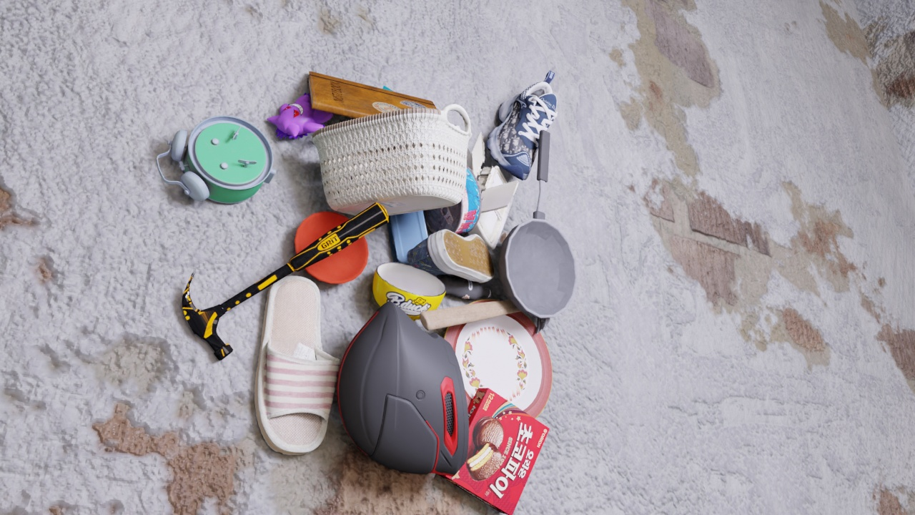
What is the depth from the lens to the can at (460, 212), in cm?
114.7
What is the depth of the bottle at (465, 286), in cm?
115.5
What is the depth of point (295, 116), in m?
1.062
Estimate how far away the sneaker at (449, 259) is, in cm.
110.6
